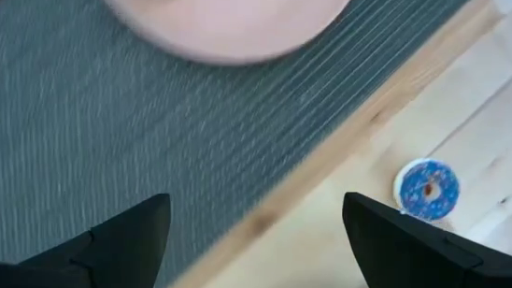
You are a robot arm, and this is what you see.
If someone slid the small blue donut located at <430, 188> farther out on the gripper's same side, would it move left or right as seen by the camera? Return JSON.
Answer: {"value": "right"}
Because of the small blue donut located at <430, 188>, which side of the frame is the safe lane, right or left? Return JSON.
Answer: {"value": "left"}
